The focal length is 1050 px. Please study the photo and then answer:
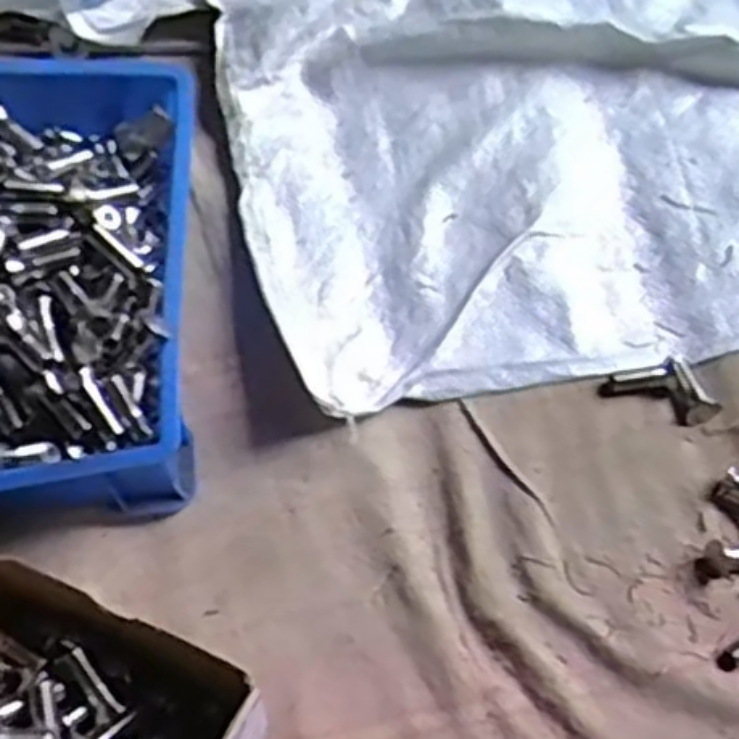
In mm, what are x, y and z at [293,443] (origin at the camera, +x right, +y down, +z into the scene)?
(-41, 40, 564)

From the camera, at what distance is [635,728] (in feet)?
1.595

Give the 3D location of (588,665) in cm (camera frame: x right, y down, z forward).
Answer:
(10.7, 14.4, 50.4)

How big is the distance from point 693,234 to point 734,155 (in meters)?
0.066

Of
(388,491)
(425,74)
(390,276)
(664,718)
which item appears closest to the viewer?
(664,718)

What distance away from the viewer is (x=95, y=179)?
57.6 centimetres

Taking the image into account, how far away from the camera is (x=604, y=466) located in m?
0.558

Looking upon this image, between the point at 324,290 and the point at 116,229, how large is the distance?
4.93 inches

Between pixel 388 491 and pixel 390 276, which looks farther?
pixel 390 276

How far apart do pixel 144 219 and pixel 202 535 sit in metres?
0.174

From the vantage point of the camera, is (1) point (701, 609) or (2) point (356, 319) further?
(2) point (356, 319)

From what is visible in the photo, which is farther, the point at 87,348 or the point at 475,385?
the point at 475,385

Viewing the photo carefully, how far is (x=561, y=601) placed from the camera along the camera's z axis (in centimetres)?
52.0

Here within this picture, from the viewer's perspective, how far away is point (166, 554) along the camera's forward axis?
0.534m

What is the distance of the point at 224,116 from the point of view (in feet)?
2.196

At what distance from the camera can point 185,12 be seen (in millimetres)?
714

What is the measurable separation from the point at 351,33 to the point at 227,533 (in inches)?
13.66

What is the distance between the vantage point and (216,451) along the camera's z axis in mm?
562

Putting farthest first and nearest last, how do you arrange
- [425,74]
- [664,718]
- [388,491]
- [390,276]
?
[425,74], [390,276], [388,491], [664,718]

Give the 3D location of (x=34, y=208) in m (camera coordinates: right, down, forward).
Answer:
(-0.172, -0.082, 0.541)

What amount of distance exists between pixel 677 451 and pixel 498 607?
13.3 centimetres

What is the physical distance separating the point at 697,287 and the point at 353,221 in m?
0.204

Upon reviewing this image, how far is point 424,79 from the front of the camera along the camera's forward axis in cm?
68.3
